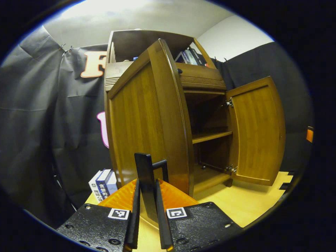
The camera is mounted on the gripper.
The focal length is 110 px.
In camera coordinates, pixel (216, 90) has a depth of 50.1 cm.
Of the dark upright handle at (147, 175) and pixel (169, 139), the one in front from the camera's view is the dark upright handle at (147, 175).
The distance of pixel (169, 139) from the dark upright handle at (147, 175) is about 6.4 cm.
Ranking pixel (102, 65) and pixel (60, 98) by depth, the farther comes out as pixel (102, 65).
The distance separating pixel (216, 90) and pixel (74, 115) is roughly 83.7 cm.
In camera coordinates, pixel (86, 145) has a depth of 56.3 cm.
